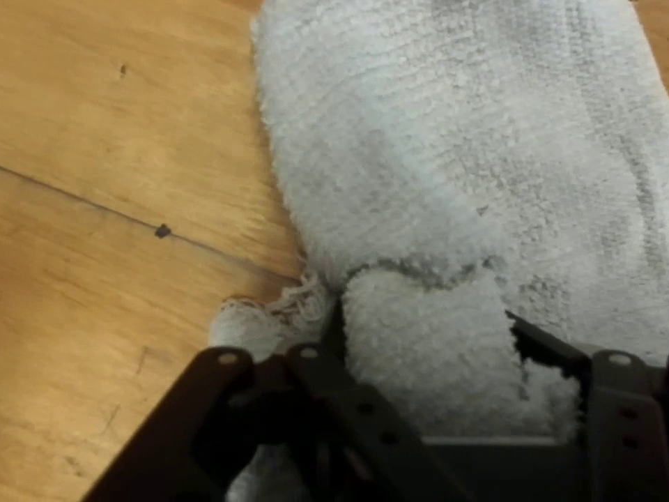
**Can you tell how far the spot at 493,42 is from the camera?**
Around 0.154 meters.

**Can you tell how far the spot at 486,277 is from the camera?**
Around 0.139 meters.

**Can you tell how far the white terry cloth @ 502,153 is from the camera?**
Around 0.155 meters.

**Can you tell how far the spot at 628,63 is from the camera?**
Around 0.154 meters.

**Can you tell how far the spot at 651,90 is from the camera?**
Around 0.155 meters.

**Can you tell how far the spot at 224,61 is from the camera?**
Around 0.166 meters.

